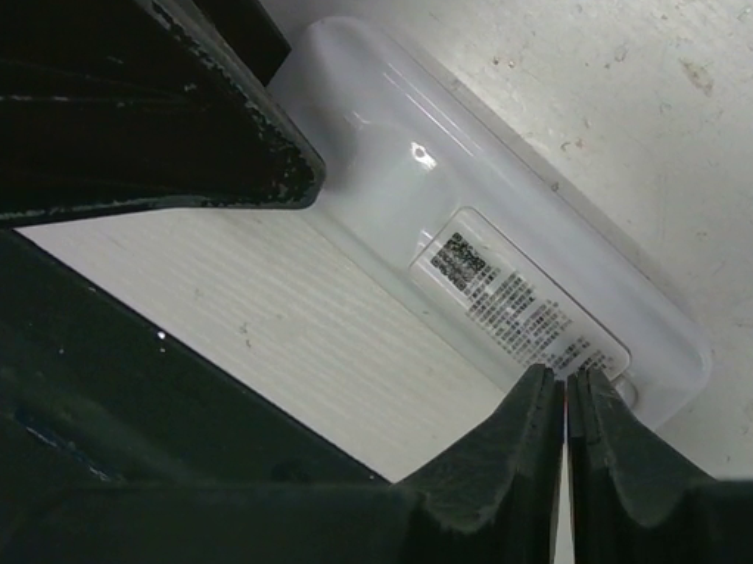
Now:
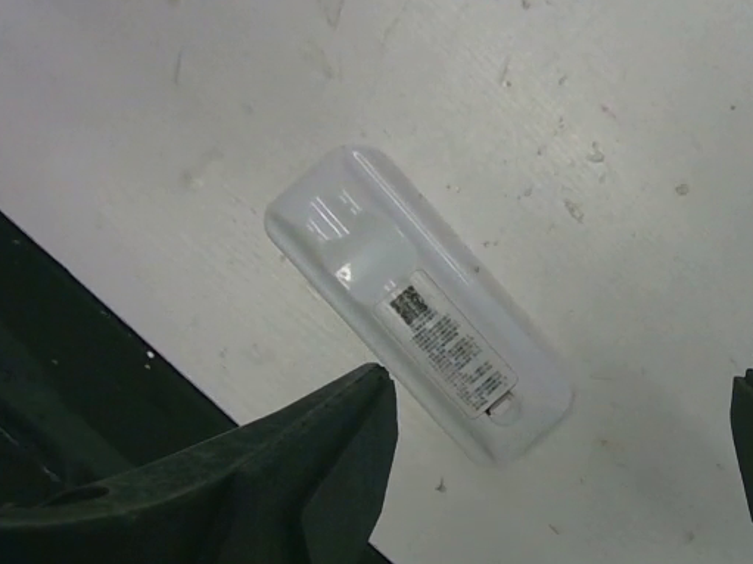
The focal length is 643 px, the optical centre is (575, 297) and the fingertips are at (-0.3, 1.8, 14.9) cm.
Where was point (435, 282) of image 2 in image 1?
[491, 222]
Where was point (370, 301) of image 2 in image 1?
[404, 261]
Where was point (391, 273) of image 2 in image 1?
[424, 217]
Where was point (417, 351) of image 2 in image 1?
[480, 326]
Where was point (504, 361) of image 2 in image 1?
[608, 331]
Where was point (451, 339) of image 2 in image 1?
[525, 307]
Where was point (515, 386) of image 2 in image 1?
[628, 369]
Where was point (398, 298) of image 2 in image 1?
[440, 253]
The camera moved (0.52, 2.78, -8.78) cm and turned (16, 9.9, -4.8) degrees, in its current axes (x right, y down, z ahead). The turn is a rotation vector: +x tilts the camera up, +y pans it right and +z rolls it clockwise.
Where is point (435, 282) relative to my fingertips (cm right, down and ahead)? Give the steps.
Same point in image 1: (491, 222)
Lens distortion: small
Corrected for the turn = (491, 222) rotated by (-16, -9.9, 4.8) degrees = (372, 392)
Parallax in y = 392 − 282 = 110 px
Pixels from centre = 392 − 297 = 95 px
Depth = (focal length × move down − pixels from centre × move ahead) / parallax = (643 × 2.78 − 95 × (-8.78)) / 110 = (1787.54 − (-834.1)) / 110 = 2621.64 / 110 = 23.8 cm
Right of the camera = (x − centre x) × depth / focal length = (435 − 575) × 23.8 / 643 = -5.2 cm
Down from the camera = (y − centre y) × depth / focal length = (282 − 297) × 23.8 / 643 = -0.6 cm
From the fingertips = (right, down, depth) − fingertips = (-5.2, -0.6, 23.8) − (-0.3, 1.8, 14.9) = (-4.9, -2.4, 8.9) cm
Between the fingers? no
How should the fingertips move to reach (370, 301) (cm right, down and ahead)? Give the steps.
Same point in image 1: (404, 261)
Lens distortion: small
Corrected for the turn = (404, 261) rotated by (-16, -9.9, 4.8) degrees = (268, 426)
Parallax in y = 426 − 301 = 125 px
Pixels from centre = 426 − 297 = 129 px
Depth = (focal length × move down − pixels from centre × move ahead) / parallax = (643 × 2.78 − 129 × (-8.78)) / 125 = (1787.54 − (-1132.62)) / 125 = 2920.16 / 125 = 23.4 cm
Right of the camera = (x − centre x) × depth / focal length = (370 − 575) × 23.4 / 643 = -7.5 cm
Down from the camera = (y − centre y) × depth / focal length = (301 − 297) × 23.4 / 643 = 0.1 cm
From the fingertips = (right, down, depth) − fingertips = (-7.5, 0.1, 23.4) − (-0.3, 1.8, 14.9) = (-7.2, -1.7, 8.5) cm
Between the fingers? no
